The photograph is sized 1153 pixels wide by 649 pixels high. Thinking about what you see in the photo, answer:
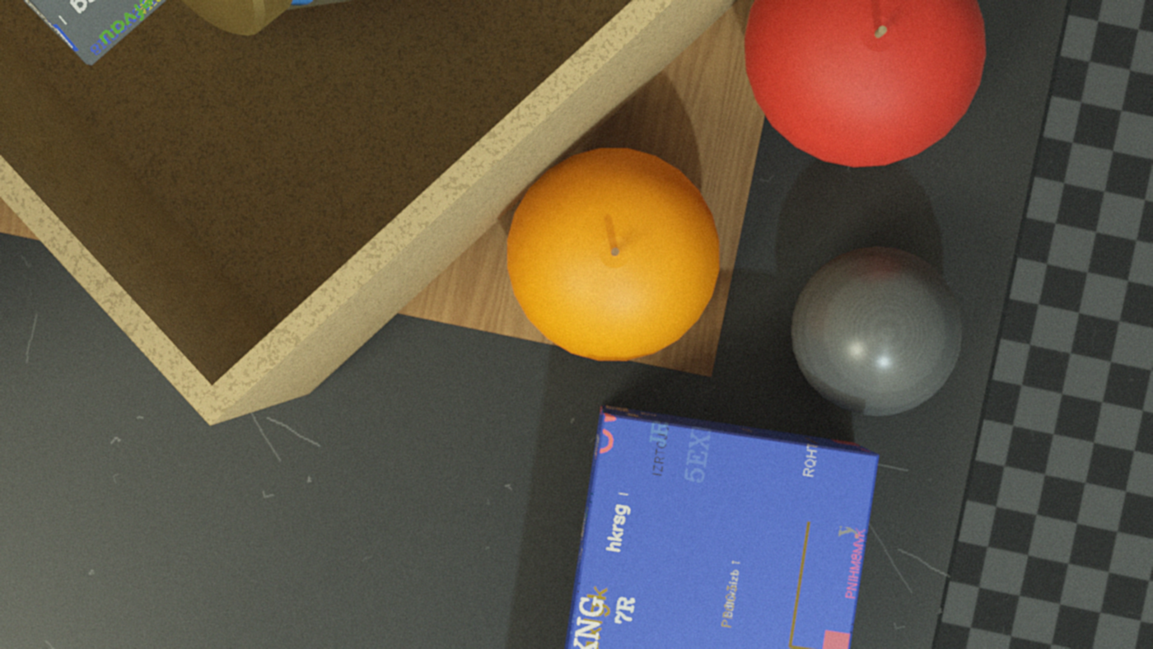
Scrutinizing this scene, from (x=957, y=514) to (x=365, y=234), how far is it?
0.23 meters

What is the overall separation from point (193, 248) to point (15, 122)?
0.444 feet

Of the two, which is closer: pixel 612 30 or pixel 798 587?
pixel 612 30

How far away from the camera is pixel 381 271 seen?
1.980 ft

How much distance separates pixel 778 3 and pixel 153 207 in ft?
0.71

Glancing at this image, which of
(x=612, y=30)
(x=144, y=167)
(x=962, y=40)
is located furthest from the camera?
(x=144, y=167)

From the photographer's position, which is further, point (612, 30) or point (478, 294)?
point (478, 294)

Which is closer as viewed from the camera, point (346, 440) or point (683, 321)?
point (683, 321)

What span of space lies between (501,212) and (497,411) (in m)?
0.07

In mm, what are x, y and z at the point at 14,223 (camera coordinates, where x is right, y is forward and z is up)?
(-195, 815, 35)

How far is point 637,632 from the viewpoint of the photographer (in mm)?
751

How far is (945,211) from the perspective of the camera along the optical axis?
32.12 inches

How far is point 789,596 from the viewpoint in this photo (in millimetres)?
751

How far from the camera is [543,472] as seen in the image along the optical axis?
817 millimetres

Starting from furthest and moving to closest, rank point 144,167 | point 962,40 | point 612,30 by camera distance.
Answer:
point 144,167
point 962,40
point 612,30

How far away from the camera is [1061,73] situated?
146.9 cm

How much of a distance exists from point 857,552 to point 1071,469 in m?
0.75

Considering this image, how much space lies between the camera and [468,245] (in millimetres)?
805

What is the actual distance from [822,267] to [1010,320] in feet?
2.33

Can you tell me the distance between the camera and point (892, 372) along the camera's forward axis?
30.03 inches

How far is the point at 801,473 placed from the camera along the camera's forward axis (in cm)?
75.1

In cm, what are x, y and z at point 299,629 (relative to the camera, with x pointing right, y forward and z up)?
(-9.6, 81.7, -10.6)

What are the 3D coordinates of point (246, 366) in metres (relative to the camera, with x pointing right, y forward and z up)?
(-0.084, 0.595, -0.011)
